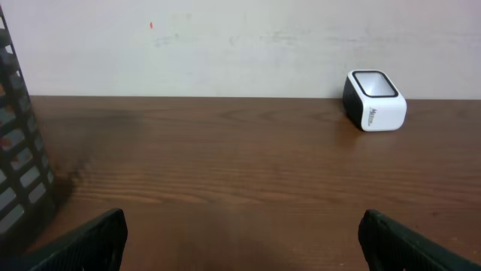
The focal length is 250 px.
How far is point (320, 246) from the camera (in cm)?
26.9
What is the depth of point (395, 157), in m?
0.407
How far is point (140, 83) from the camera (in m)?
0.604
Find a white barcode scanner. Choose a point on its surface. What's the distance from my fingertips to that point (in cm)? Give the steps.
Where the fingertips would meet: at (239, 222), depth: about 9.5 cm
White barcode scanner: at (373, 100), depth: about 45.1 cm
Ahead = object depth - fingertip depth = 45.1 - 9.5 = 35.6 cm
Right of the fingertips: about 24.4 cm
Down from the fingertips: about -10.0 cm
Total distance = sqrt(ahead^2 + right^2 + down^2) = sqrt(35.6^2 + 24.4^2 + (-10.0)^2) = 44.3 cm
